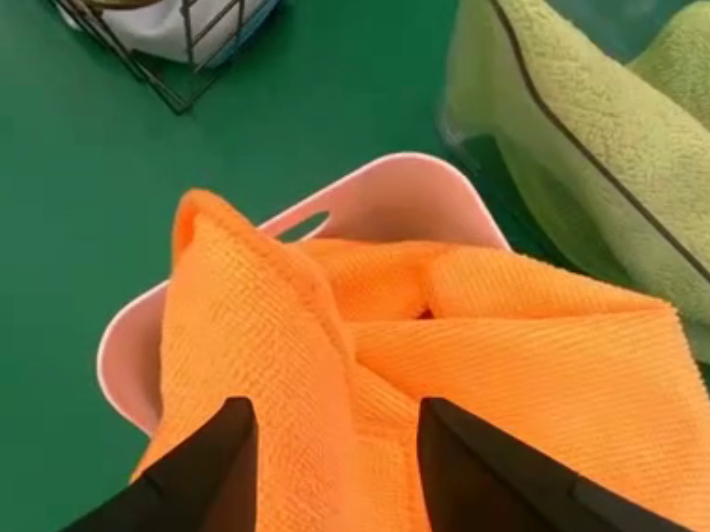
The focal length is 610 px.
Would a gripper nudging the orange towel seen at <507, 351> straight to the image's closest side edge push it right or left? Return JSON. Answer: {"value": "right"}
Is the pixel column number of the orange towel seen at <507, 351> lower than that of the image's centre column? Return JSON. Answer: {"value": "no"}
